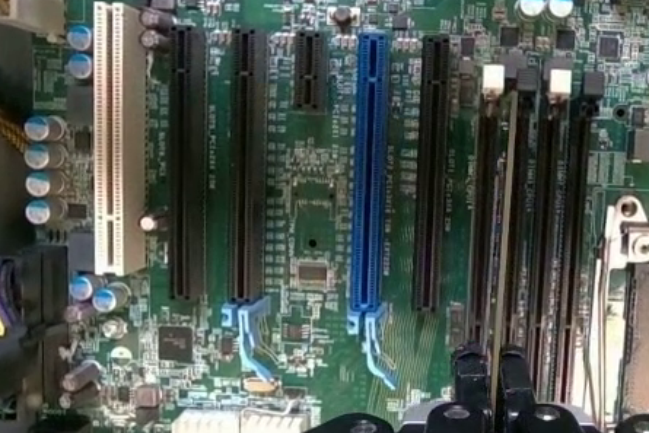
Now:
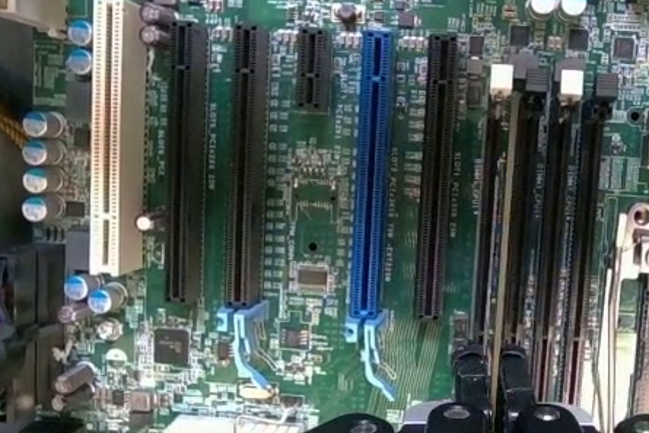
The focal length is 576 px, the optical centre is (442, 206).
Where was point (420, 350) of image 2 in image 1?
[419, 341]
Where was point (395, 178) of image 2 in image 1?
[392, 175]
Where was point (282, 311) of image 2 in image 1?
[283, 306]
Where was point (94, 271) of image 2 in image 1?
[99, 272]
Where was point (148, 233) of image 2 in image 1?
[150, 234]
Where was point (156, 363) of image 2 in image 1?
[161, 360]
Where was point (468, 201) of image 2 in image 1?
[462, 197]
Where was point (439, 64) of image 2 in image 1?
[433, 65]
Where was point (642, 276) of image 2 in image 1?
[629, 265]
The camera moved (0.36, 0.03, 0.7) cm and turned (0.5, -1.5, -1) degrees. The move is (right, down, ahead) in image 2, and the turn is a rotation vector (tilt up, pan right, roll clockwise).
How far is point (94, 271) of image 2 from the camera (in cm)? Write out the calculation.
In image 1: (99, 272)
Lens distortion: small
With the camera's turn undone = (99, 272) rotated by (-0.5, 1.5, 1) degrees = (118, 270)
Disparity in x = 118 - 94 = 24 px
Pixels from centre = 118 - 442 = -324 px
Depth = (focal length × move right - pixels from centre × move ahead) / disparity = (576 × 0.36 - (-324) × 0.7) / 24 = (207.36 - (-226.8)) / 24 = 434.16 / 24 = 18.1 cm
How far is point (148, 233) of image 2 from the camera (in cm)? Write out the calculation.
In image 1: (150, 234)
Lens distortion: small
With the camera's turn undone = (150, 234) rotated by (-0.5, 1.5, 1) degrees = (168, 234)
Disparity in x = 168 - 148 = 20 px
Pixels from centre = 168 - 442 = -274 px
Depth = (focal length × move right - pixels from centre × move ahead) / disparity = (576 × 0.36 - (-274) × 0.7) / 20 = (207.36 - (-191.8)) / 20 = 399.16 / 20 = 20.0 cm
